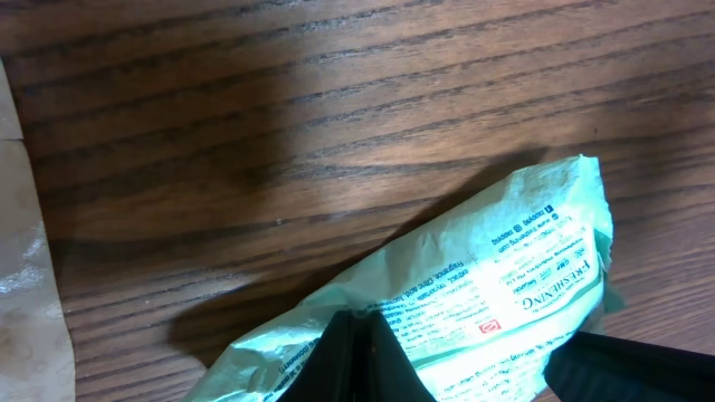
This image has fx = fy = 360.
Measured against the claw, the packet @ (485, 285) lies right.
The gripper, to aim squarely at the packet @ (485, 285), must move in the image up.
